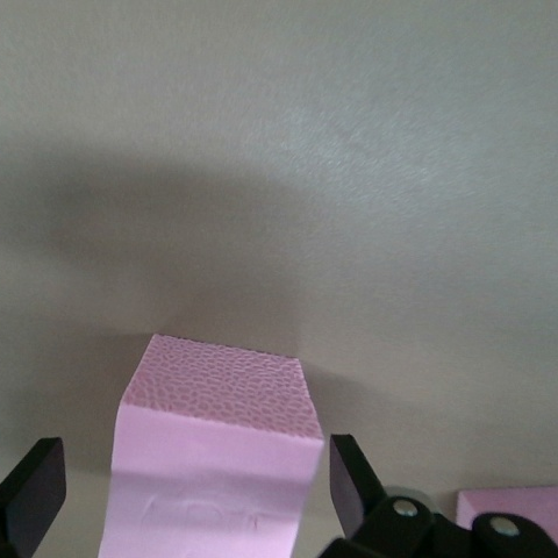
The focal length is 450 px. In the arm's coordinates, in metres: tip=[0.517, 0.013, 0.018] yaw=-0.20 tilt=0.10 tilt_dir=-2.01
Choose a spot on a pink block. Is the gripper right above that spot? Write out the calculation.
Pink block: at (212, 464)
Going straight down, the gripper lands at: (197, 444)
Offset right in the picture ≈ 0.008 m
Offset up in the picture ≈ 0.017 m (measured parallel to the ground, though from here the point appears below the landing spot)
Picture right, in the arm's axes = (cos(yaw), sin(yaw)) = (cos(-0.20), sin(-0.20)) = (0.980, -0.199)
Picture up, in the arm's axes = (-sin(yaw), cos(yaw)) = (0.199, 0.980)
Move = offset right * picture right + offset up * picture up = 0.008 * (0.980, -0.199) + 0.017 * (0.199, 0.980) = (0.011, 0.015) m
Target = tip + move = (0.517, 0.013) + (0.011, 0.015) = (0.528, 0.028) m
Length of the move = sqrt(0.011^2 + 0.015^2) = 0.019 m
Lined up (within 0.02 m)? 0.019 < 0.02, so yes
